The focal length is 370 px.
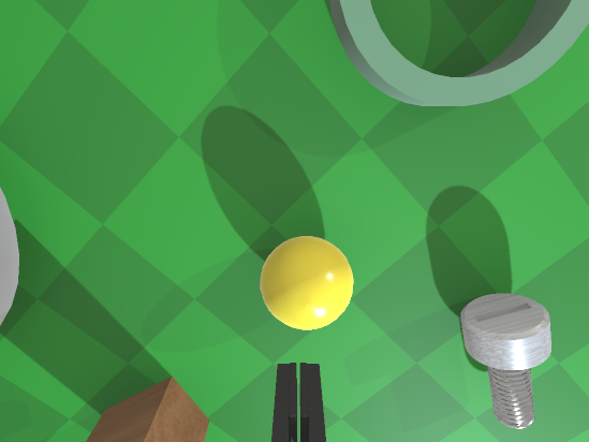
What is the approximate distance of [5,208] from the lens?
15.9 centimetres

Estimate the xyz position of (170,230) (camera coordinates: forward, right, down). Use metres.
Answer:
(0.183, -0.062, 0.005)

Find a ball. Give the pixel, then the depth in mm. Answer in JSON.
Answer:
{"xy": [306, 282], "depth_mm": 148}

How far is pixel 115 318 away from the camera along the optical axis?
0.644 feet

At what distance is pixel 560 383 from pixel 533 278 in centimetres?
7.7

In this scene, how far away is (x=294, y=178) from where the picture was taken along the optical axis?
17.7 centimetres

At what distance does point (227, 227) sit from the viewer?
18.3 cm

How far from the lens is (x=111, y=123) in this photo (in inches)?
6.61

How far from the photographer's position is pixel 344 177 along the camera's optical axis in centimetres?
17.7

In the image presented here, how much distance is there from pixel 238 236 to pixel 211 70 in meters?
0.08

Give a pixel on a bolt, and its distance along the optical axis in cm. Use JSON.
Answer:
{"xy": [507, 345], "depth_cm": 16.3}

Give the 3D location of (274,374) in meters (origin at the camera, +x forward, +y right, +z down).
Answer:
(0.209, -0.012, 0.090)

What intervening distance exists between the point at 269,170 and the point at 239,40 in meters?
0.06

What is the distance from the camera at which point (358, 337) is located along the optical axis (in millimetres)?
203

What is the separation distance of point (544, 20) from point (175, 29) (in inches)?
5.71

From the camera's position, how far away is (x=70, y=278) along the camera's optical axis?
189 mm
